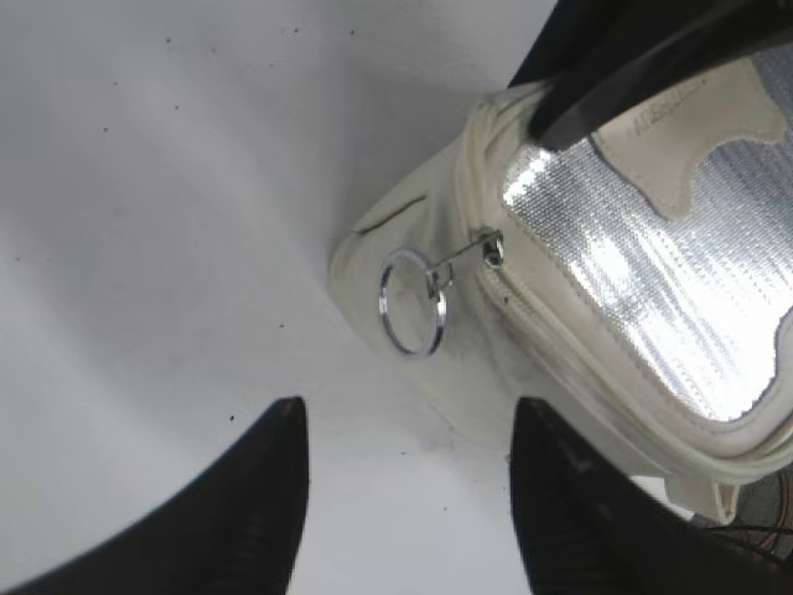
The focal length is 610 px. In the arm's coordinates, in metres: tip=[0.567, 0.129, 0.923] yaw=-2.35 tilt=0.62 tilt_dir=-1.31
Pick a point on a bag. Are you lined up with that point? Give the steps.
Bag: pixel (607, 278)
Where the gripper would land, going straight down: (279, 402)
Offset right in the picture ≈ 0.072 m
Offset up in the picture ≈ 0.041 m
Picture right, in the arm's axes = (cos(yaw), sin(yaw)) = (cos(-2.35), sin(-2.35)) = (-0.703, -0.711)
Picture up, in the arm's axes = (-sin(yaw), cos(yaw)) = (0.711, -0.703)
Move = offset right × picture right + offset up × picture up = 0.072 × (-0.703, -0.711) + 0.041 × (0.711, -0.703) = (-0.021, -0.080) m
Goal = tip + move = (0.567, 0.129) + (-0.021, -0.080) = (0.546, 0.049) m
Length of the move = √((-0.021)² + (-0.080)²) = 0.083 m
Lined up (within 0.02 m)? 0.083 ≥ 0.02, so no
